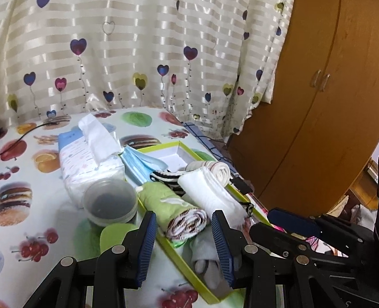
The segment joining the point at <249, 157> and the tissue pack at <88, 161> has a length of 100.5 centimetres.
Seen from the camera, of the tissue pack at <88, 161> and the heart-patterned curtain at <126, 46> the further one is the heart-patterned curtain.
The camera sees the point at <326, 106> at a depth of 63.9 centimetres.
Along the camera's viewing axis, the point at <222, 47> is 71.6 centimetres out.
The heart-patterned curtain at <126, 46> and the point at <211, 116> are 58.3 centimetres apart.
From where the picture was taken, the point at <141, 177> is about 27.2 centimetres away.
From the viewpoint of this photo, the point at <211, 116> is 95.2 centimetres away.
